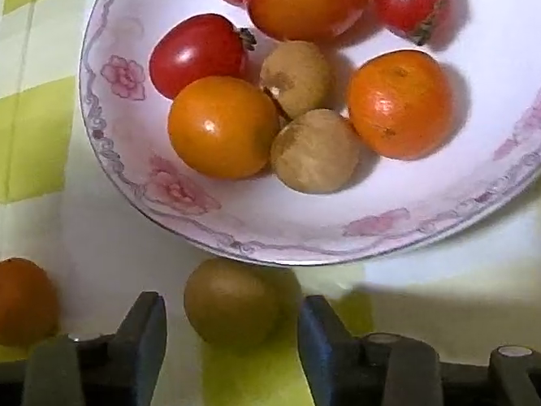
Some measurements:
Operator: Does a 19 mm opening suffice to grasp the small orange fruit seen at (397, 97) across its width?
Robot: nope
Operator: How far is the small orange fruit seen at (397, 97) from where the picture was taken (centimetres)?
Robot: 16.7 cm
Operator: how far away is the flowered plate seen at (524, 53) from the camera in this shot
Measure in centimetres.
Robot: 17.7 cm
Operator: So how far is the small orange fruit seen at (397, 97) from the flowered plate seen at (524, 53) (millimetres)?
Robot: 52 mm
